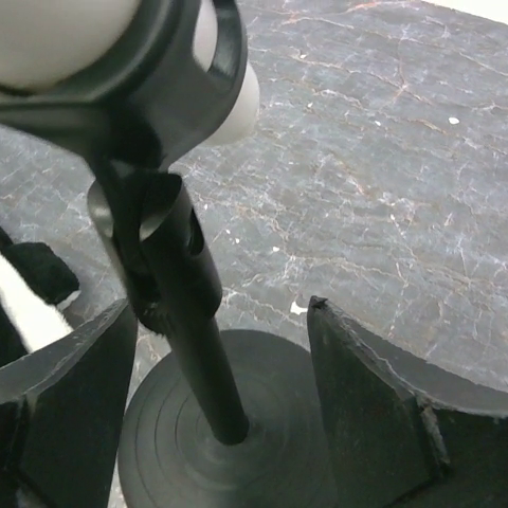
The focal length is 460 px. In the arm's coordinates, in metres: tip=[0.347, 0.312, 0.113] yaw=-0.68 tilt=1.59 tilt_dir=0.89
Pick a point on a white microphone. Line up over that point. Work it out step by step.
White microphone: pixel (21, 42)
Going straight down, the gripper lands at: (244, 407)
Offset right in the picture ≈ -0.013 m
Offset up in the picture ≈ -0.026 m (measured in the arm's xy plane; from this camera angle, the point appears above the landing spot)
Picture right, in the arm's axes = (cos(yaw), sin(yaw)) = (cos(-0.68), sin(-0.68)) = (0.778, -0.629)
Picture up, in the arm's axes = (-sin(yaw), cos(yaw)) = (0.629, 0.778)
Move = offset right × picture right + offset up × picture up = -0.013 × (0.778, -0.629) + (-0.026) × (0.629, 0.778) = (-0.026, -0.012) m
Target = tip + move = (0.347, 0.312) + (-0.026, -0.012) = (0.321, 0.300) m
Distance to move = √((-0.026)² + (-0.012)²) = 0.029 m
Lined up already (within 0.02 m)? 0.029 ≥ 0.02, so no
